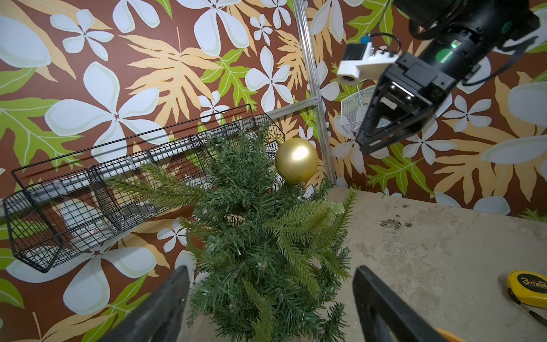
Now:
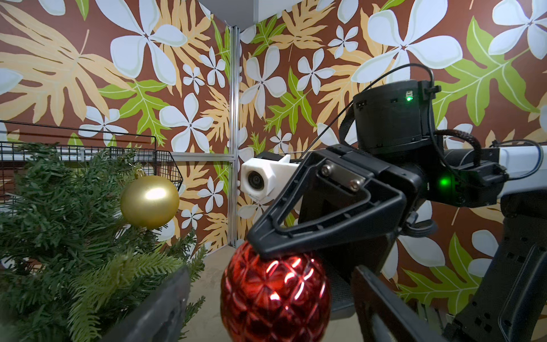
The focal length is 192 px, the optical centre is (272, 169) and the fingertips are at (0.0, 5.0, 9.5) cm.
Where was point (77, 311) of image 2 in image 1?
[283, 244]
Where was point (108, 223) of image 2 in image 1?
[271, 183]
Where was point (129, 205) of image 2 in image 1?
[285, 166]
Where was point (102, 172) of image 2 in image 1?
[251, 146]
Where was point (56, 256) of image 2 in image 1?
[249, 211]
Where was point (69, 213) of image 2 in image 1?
[247, 181]
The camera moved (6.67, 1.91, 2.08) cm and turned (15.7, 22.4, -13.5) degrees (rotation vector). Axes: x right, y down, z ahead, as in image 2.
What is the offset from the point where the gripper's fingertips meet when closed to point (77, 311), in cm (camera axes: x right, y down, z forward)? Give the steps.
Match in image 1: (283, 244)
Lens distortion: small
Without the rotation = (283, 244) rotated by (-15.7, -22.4, 13.5) degrees = (170, 315)
Disparity in x = 170 - 77 = 93 px
Pixels from centre = 170 - 272 = -102 px
Depth = (focal length * move right - pixels from centre * move ahead) / disparity = (192 * 6.67 - (-102) * 2.08) / 93 = (1280.64 - (-212.16)) / 93 = 1492.8 / 93 = 16.1 cm
Right of the camera: about -16.4 cm
Down from the camera: about 11.2 cm
From the fingertips = (right, down, depth) - fingertips = (-16.4, 11.2, 16.1) - (0.0, 5.0, 9.5) = (-16.4, 6.2, 6.6) cm
Between the fingers? no
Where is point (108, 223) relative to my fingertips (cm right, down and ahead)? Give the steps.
Match in image 1: (271, 183)
Lens distortion: small
Without the rotation = (271, 183) rotated by (-15.7, -22.4, 13.5) degrees = (178, 232)
Disparity in x = 178 - 108 = 70 px
Pixels from centre = 178 - 272 = -94 px
Depth = (focal length * move right - pixels from centre * move ahead) / disparity = (192 * 6.67 - (-94) * 2.08) / 70 = (1280.64 - (-195.52)) / 70 = 1476.16 / 70 = 21.1 cm
Right of the camera: about -18.0 cm
Down from the camera: about 5.6 cm
From the fingertips = (right, down, depth) - fingertips = (-18.0, 5.6, 21.1) - (0.0, 5.0, 9.5) = (-18.0, 0.6, 11.6) cm
Between the fingers? no
